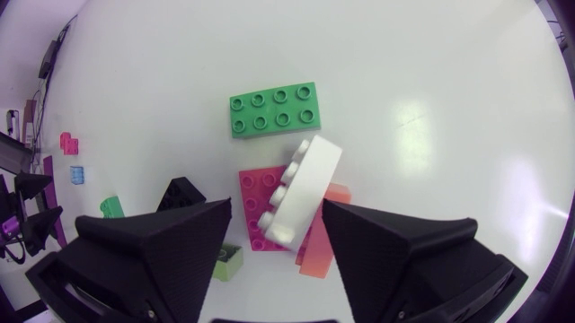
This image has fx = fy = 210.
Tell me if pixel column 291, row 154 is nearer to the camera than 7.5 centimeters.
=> No
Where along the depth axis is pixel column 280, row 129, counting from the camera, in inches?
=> Approx. 5.4 inches
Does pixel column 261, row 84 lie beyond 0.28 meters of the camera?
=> No
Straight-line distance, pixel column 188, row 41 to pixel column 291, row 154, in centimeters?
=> Approx. 16.0 centimeters
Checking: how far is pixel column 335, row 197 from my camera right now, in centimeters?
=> Approx. 11.9 centimeters
